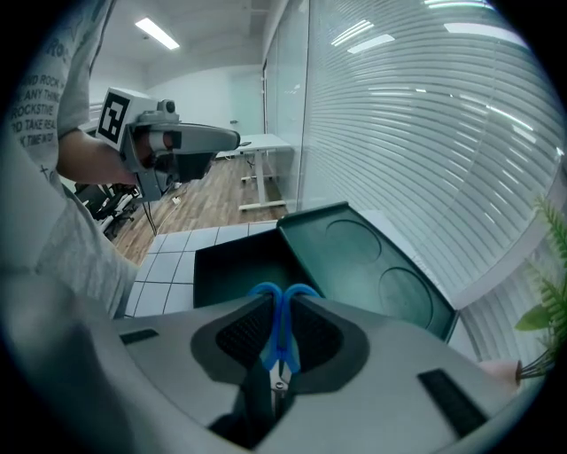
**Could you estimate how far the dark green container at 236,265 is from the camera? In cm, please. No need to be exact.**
20 centimeters, roughly.

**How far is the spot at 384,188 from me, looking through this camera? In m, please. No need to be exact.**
Depth: 0.35 meters.

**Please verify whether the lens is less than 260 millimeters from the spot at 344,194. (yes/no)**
No.

